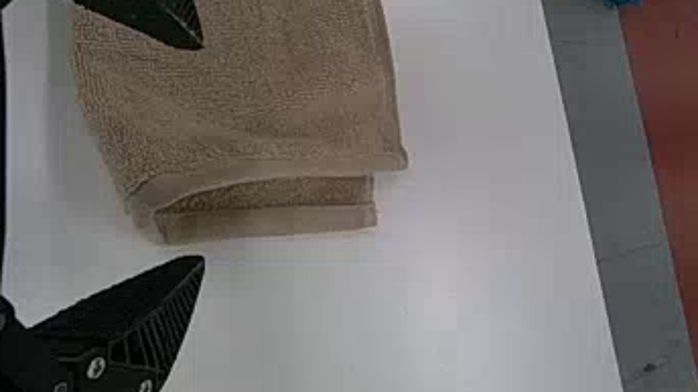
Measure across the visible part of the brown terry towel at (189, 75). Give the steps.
Physical size ≈ 18.1 cm
Edge pixels: (77, 85), (390, 59)
Apparent size = √((390 − 77)² + (85 − 59)²) = 314 px
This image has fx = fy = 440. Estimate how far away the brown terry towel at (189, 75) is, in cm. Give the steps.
Distance = focal length × physical size ÷ apparent size = 440 × 18.1 ÷ 314 = 25.4 cm
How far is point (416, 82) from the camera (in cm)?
31.2
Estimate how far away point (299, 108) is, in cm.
26.4
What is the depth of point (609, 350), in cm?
35.2
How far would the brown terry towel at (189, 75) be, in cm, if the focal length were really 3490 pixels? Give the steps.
Distance = focal length × physical size ÷ apparent size = 3490 × 18.1 ÷ 314 = 201.2 cm
